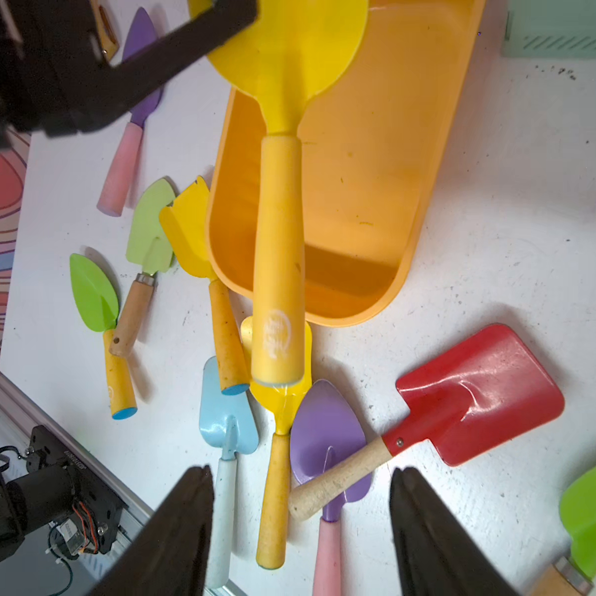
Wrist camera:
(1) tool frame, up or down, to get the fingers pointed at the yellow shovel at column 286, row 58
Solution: The gripper should go up.
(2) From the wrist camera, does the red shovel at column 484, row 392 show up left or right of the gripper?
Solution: The answer is right.
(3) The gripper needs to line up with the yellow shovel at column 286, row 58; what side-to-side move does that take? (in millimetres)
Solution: I'd say 11mm to the left.
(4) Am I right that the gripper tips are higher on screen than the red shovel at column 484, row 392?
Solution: No.
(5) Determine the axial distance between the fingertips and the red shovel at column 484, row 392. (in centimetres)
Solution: I'd say 11.9cm.
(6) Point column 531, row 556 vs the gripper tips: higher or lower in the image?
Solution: Point column 531, row 556 is lower in the image.
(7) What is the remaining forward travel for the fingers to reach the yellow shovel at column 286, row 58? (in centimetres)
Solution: 10.3cm more.
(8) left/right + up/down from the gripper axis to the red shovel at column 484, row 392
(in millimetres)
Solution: Move 120mm to the right and 70mm down.
